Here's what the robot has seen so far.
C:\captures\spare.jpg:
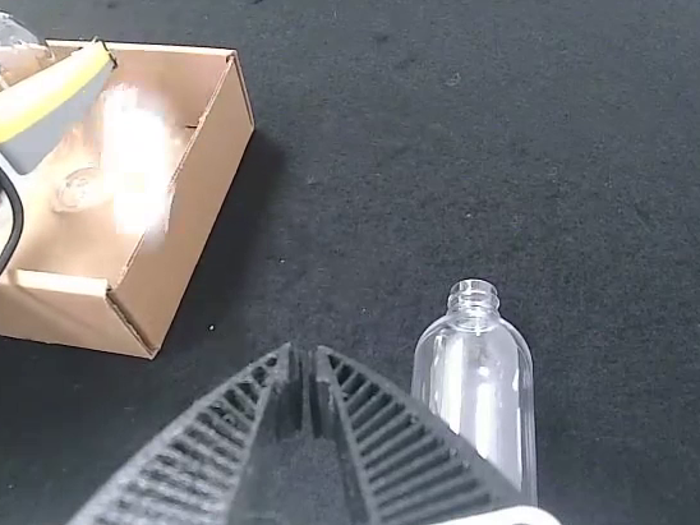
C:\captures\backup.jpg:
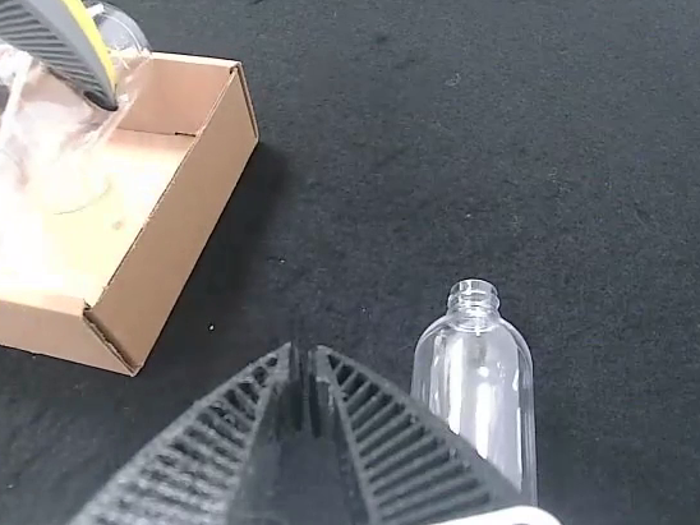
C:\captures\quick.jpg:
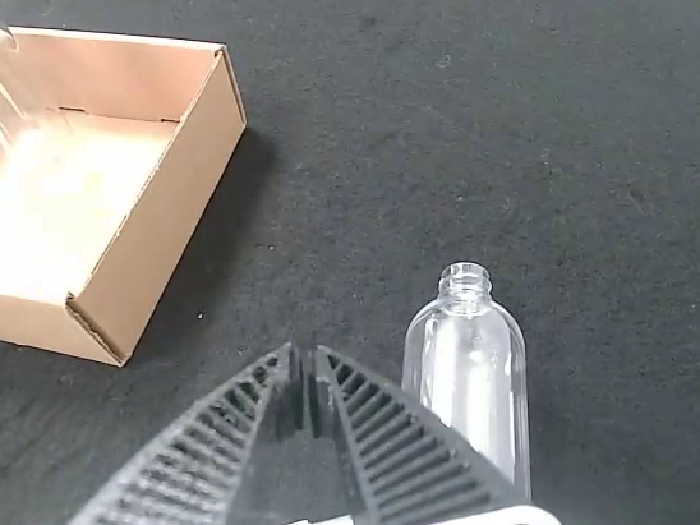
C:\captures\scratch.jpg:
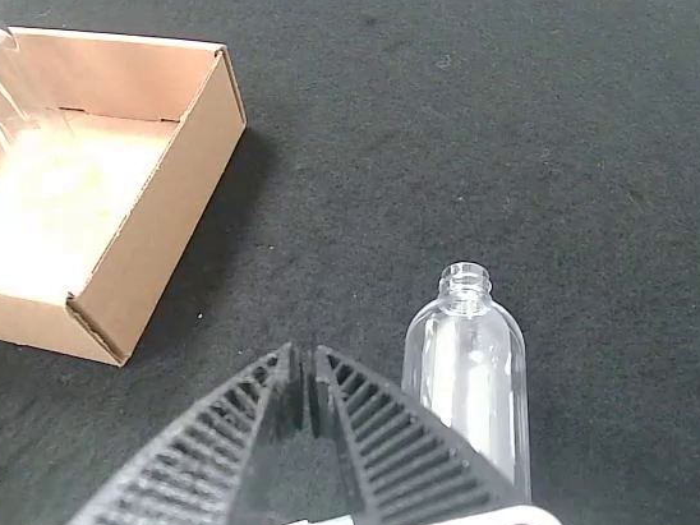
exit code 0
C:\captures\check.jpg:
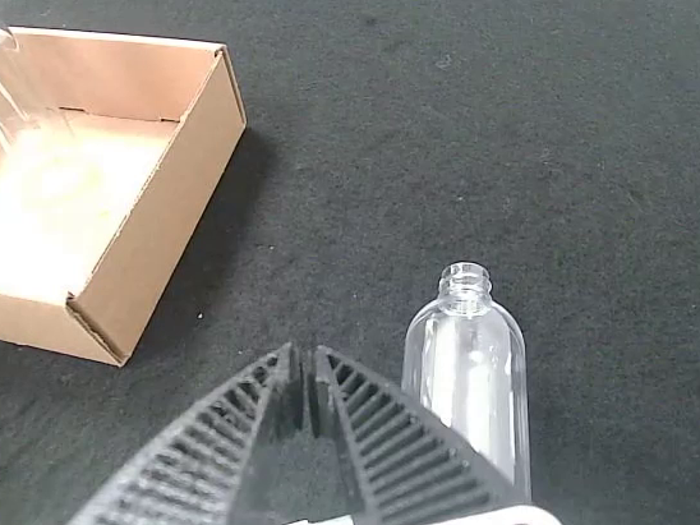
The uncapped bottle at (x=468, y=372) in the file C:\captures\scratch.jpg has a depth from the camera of 183 millimeters.
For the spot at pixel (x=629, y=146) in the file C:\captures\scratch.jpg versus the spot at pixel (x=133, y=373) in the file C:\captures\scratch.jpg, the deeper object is the spot at pixel (x=629, y=146) in the file C:\captures\scratch.jpg.
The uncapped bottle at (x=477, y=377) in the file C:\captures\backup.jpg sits 191 millimeters from the camera.
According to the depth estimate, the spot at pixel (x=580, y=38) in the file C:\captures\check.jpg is 329 millimeters from the camera.
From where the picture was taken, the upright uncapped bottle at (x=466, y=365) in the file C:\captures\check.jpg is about 188 millimeters away.
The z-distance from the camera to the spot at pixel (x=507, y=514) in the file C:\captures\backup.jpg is 83 millimeters.
